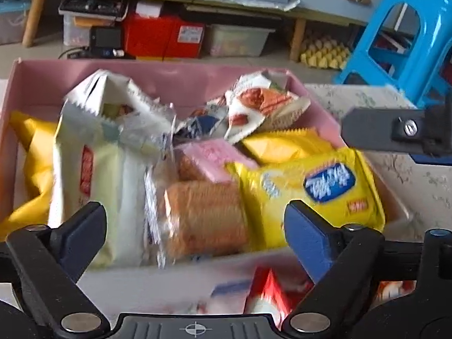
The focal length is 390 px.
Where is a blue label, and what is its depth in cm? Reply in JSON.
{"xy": [322, 188], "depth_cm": 21.2}
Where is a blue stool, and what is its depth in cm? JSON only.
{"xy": [427, 46], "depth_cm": 93.7}
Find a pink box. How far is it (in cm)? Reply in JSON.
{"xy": [8, 151], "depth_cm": 22.0}
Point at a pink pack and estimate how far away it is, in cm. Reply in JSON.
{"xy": [210, 159], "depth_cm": 25.8}
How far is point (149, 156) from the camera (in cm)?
21.1
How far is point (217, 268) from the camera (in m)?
0.18
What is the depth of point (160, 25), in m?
1.07
